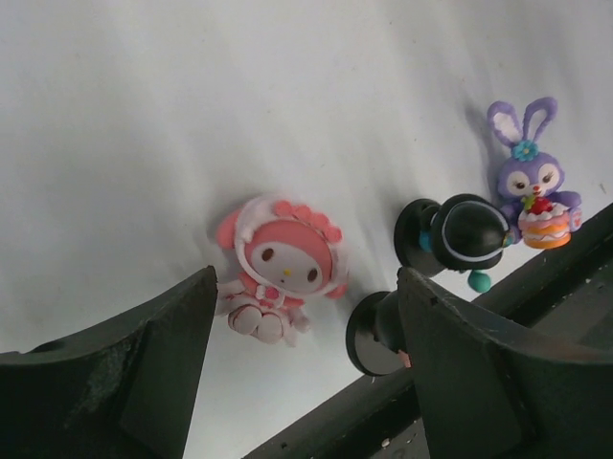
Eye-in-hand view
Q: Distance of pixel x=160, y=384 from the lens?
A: From the lens, pixel x=160, y=384 is about 9.4 centimetres away.
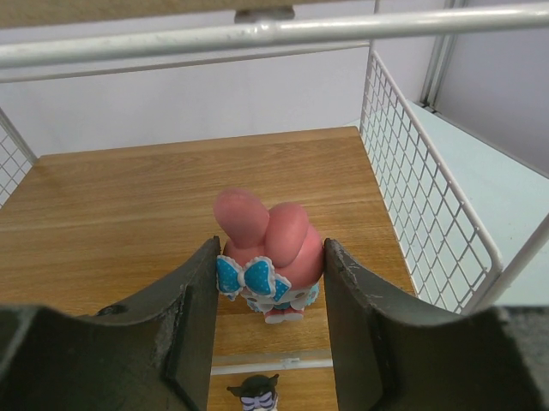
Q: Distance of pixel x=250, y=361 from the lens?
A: From the lens, pixel x=250, y=361 is about 16.5 centimetres away.
